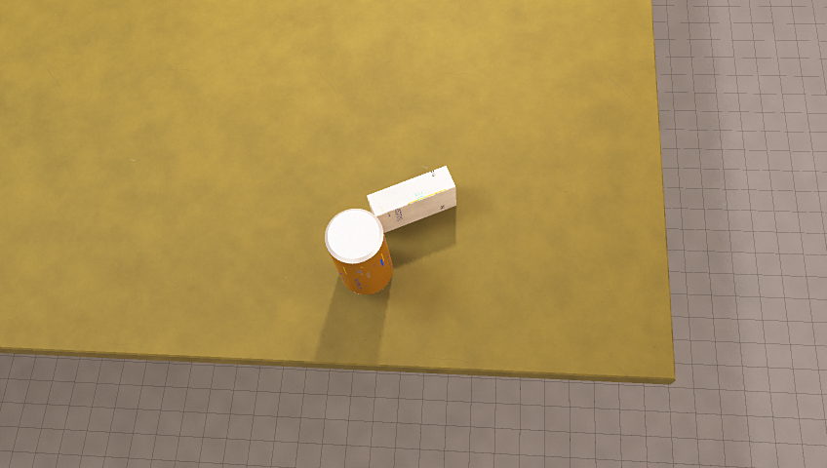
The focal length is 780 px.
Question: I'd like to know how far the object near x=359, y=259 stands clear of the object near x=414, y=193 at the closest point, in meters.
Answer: 0.02 m

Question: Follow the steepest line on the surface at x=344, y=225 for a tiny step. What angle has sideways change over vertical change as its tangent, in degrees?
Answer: 90°

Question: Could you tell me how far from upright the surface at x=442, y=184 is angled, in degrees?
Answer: 89°

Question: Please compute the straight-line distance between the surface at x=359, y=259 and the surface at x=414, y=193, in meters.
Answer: 0.14 m

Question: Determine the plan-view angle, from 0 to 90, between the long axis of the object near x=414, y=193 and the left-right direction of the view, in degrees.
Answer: 21°

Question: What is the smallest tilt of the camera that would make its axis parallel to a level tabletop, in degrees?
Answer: 68°

